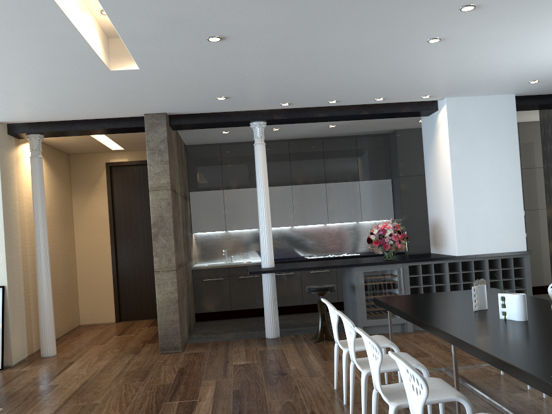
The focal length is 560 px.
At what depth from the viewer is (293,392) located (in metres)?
4.93

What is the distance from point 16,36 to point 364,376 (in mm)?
3499

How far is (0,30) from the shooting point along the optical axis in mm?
4005

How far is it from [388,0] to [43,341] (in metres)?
5.93

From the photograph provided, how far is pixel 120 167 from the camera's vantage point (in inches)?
392

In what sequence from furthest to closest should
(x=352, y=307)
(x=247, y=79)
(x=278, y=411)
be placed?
(x=352, y=307) > (x=247, y=79) > (x=278, y=411)

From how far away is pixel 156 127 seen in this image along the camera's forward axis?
703cm

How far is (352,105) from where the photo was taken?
7.51 meters

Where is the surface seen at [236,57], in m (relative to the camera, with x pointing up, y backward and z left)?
(1.33, -5.02, 0.35)

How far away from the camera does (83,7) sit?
4.33m

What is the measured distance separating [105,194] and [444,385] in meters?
7.74

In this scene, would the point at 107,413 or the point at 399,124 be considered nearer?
the point at 107,413

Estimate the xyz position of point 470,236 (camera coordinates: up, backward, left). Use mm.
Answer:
(-378, -7259, -2526)

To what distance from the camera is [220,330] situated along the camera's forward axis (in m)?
8.25

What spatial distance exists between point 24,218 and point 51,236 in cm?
109

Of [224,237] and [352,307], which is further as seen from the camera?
[224,237]

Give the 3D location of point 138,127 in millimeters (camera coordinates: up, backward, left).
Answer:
(1036, -7328, 1800)

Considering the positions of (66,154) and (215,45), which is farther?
(66,154)

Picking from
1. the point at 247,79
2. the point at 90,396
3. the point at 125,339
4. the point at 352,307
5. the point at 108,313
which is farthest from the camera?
the point at 108,313

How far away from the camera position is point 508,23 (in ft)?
15.2

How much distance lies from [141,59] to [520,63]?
152 inches

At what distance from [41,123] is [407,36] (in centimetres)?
481

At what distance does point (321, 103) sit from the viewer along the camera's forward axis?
7.17 metres
